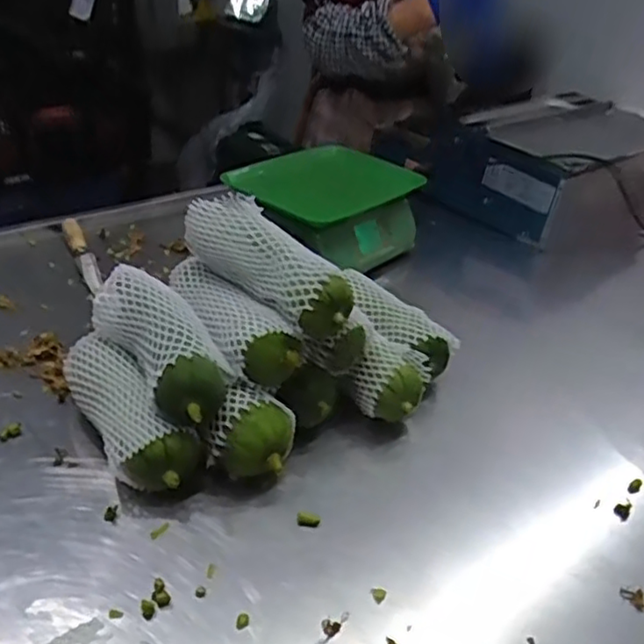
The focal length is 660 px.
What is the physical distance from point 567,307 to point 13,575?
3.378ft

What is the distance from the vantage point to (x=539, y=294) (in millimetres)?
1215

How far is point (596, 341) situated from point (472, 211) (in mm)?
397

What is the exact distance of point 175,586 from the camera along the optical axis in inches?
21.25

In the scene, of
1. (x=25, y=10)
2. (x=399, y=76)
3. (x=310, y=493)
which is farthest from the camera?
(x=25, y=10)

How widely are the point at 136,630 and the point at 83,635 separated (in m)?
0.073

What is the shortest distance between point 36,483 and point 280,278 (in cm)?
29.5

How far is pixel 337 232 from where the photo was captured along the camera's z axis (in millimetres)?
934

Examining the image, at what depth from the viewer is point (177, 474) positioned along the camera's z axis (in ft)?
1.936

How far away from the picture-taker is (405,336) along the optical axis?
0.765m

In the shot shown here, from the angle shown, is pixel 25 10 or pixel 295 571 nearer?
pixel 295 571

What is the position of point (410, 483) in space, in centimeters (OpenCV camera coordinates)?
(9.0, 16.5, 67.4)

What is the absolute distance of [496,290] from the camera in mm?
1224

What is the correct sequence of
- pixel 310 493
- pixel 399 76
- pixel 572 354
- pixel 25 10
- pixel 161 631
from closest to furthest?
pixel 161 631 < pixel 310 493 < pixel 399 76 < pixel 572 354 < pixel 25 10

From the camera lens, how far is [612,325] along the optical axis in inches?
50.11

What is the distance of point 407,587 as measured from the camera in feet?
1.842

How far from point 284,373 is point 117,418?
0.534 feet

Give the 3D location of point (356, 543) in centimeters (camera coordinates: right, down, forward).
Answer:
(3.1, 20.0, 59.5)

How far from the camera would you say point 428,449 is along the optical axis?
0.719 m

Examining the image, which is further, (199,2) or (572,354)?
(199,2)

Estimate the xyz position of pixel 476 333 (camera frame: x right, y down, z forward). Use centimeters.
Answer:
(31.1, 2.4, 132.3)

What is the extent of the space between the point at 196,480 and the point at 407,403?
0.233 meters

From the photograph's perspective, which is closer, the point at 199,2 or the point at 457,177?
the point at 457,177
